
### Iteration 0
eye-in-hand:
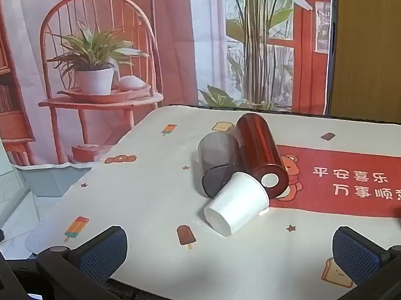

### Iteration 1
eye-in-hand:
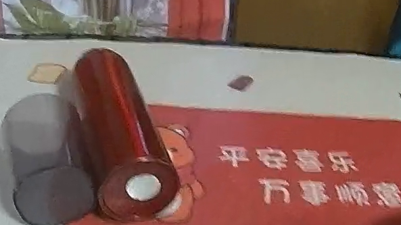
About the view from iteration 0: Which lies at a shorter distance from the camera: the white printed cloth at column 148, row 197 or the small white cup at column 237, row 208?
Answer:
small white cup
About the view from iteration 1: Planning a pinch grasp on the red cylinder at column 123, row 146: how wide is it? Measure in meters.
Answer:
0.055
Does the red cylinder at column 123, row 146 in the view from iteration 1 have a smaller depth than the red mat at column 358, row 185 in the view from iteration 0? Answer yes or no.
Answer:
yes
